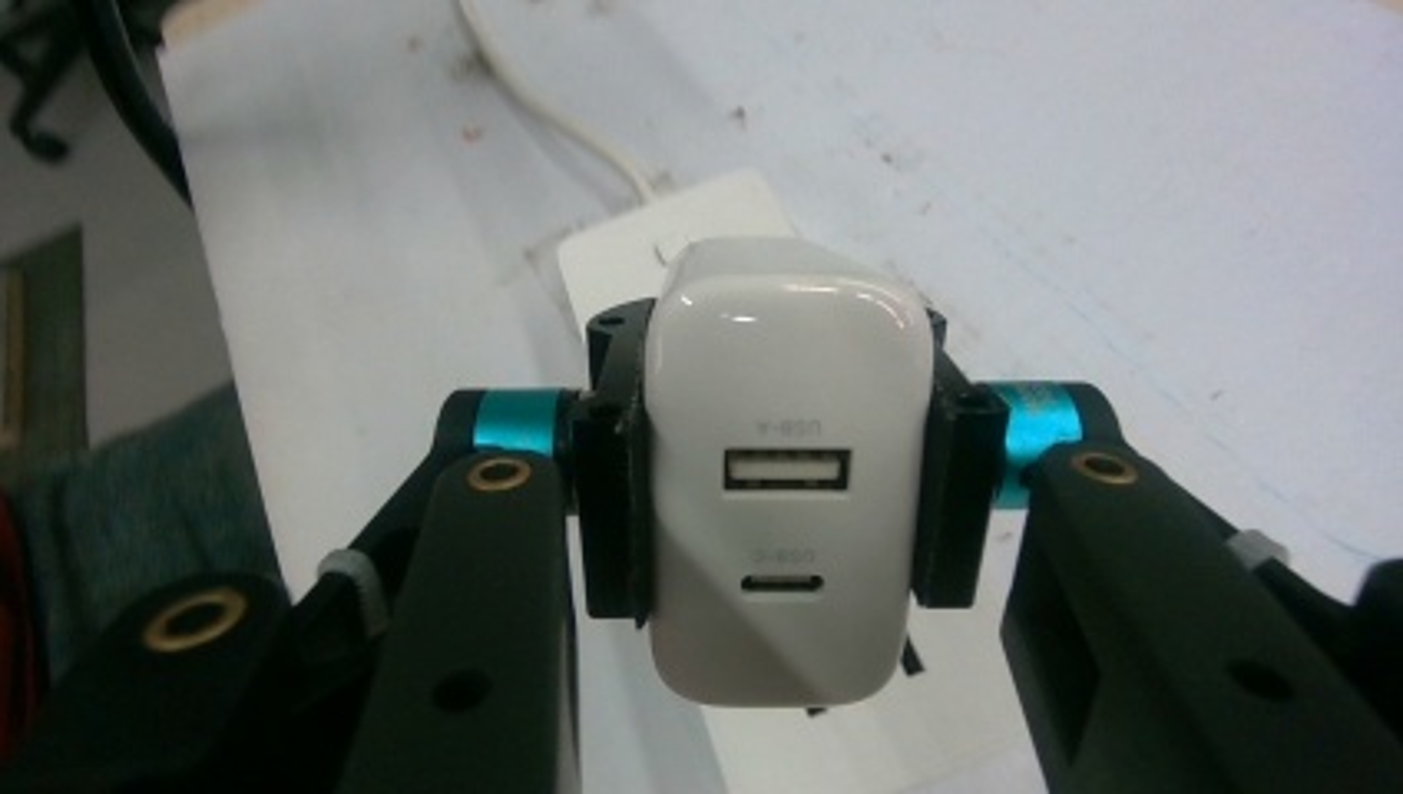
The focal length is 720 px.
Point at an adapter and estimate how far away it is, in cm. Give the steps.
Position in the image: (792, 339)
Edge pixels: (653, 471), (918, 471)
Size in the image = 918 - 653 = 265 px
Real size ≈ 3.3 cm
Distance = focal length · real size / size in the image = 720 · 3.3 / 265 = 9.0 cm
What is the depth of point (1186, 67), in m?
0.30
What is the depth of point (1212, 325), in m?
0.25
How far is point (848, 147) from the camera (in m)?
0.31
